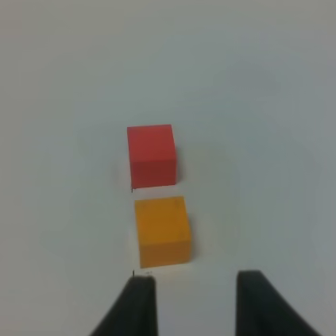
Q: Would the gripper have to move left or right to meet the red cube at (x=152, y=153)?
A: Left, no doubt.
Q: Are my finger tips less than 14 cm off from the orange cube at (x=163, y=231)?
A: no
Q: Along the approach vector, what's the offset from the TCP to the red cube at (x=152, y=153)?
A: I'd say 281 mm.
